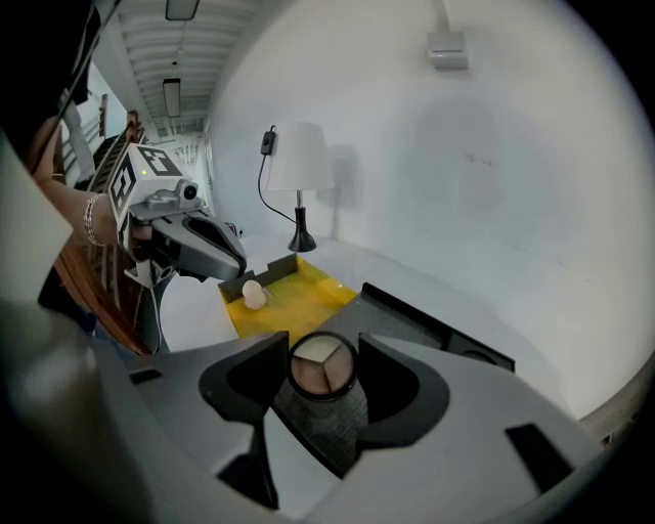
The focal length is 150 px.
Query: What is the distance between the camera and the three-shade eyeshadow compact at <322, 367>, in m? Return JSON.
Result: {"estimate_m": 0.092}
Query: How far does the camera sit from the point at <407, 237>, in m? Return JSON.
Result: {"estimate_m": 0.404}
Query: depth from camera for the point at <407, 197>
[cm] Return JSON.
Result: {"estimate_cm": 36.4}
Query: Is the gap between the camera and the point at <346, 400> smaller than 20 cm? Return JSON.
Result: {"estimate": true}
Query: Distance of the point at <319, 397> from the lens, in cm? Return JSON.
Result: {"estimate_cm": 7.8}
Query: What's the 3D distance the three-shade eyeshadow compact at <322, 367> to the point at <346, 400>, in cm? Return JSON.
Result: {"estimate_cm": 7.5}
